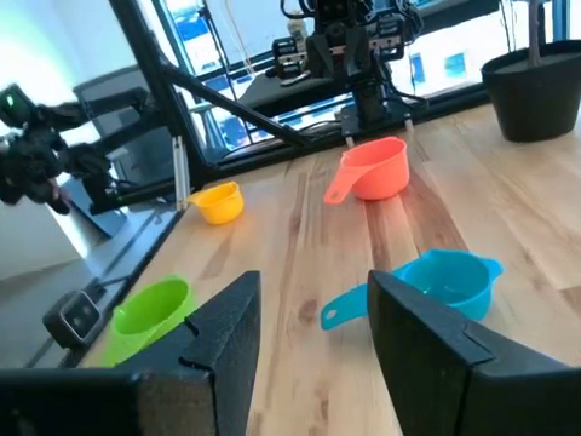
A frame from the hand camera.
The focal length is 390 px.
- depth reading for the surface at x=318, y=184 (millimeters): 615
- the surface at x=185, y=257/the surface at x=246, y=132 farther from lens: surface at x=246, y=132
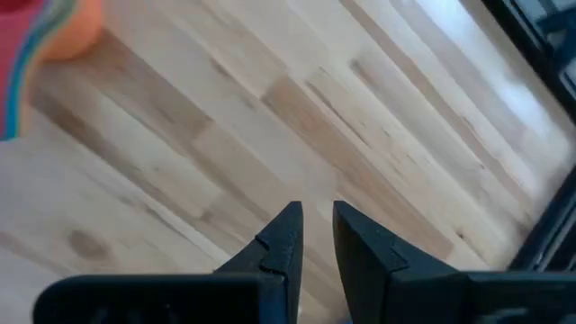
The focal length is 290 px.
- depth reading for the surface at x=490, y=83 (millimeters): 358
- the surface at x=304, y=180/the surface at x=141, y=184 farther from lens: surface at x=304, y=180
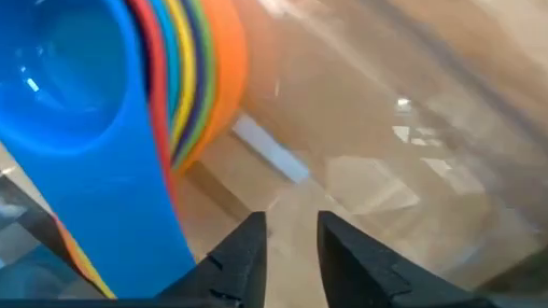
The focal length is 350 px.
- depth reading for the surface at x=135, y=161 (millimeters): 97
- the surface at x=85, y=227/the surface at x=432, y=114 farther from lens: surface at x=432, y=114
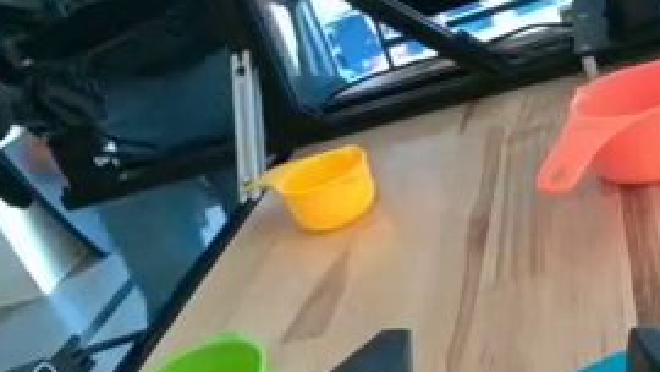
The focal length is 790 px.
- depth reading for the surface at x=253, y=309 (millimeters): 545
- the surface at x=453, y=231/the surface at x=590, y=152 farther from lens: surface at x=453, y=231
